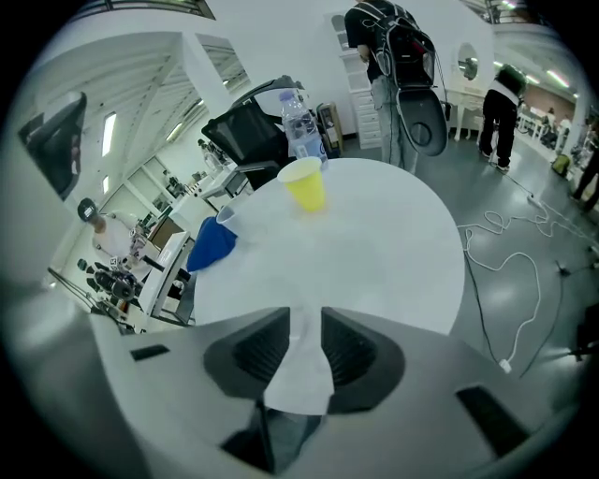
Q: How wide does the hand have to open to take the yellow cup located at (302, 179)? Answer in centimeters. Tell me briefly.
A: The width of the yellow cup located at (302, 179) is 5.6cm.
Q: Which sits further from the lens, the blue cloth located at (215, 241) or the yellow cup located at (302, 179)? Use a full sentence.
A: Between the yellow cup located at (302, 179) and the blue cloth located at (215, 241), the more distant from the lens is the blue cloth.
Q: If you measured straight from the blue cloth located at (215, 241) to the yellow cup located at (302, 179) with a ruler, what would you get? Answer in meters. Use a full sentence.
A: The 3D distance between the blue cloth located at (215, 241) and the yellow cup located at (302, 179) comes to 0.213m.
